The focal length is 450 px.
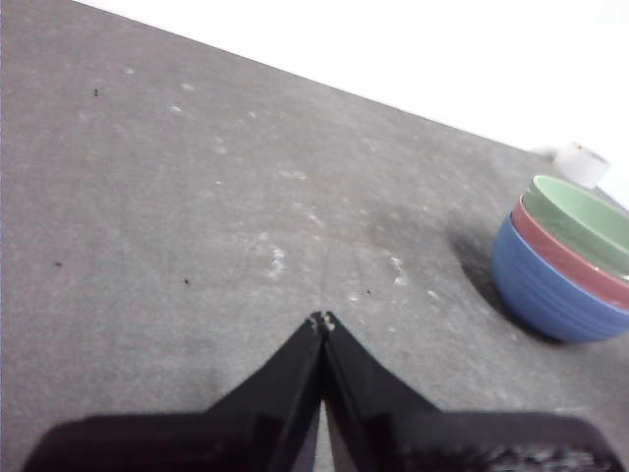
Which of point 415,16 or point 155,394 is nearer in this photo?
point 155,394

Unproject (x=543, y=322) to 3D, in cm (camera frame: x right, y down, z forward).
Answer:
(19.5, 7.5, 39.5)

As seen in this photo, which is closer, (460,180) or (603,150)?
(460,180)

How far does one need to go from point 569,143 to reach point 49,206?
1.121 meters

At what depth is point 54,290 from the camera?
24.8 cm

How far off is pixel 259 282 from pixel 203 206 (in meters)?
0.089

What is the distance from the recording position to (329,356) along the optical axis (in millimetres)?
104

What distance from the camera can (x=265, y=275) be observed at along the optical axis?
0.330 metres

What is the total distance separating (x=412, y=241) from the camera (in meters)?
0.470

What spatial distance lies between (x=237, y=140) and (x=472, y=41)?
23.03 inches

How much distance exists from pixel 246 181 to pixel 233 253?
0.366 feet

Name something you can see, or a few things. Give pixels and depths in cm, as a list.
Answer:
- red bowl [565, 258]: 35.8 cm
- small white roll [581, 164]: 100.4 cm
- green bowl [588, 211]: 46.0 cm

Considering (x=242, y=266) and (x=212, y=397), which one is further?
(x=242, y=266)

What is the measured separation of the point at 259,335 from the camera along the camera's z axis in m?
0.284

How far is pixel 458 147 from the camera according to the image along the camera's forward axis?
84.5 cm

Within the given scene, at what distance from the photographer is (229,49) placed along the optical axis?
2.417 feet

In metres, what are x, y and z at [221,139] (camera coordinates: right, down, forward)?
(-0.107, -0.104, 0.475)

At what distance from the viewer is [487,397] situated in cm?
32.7
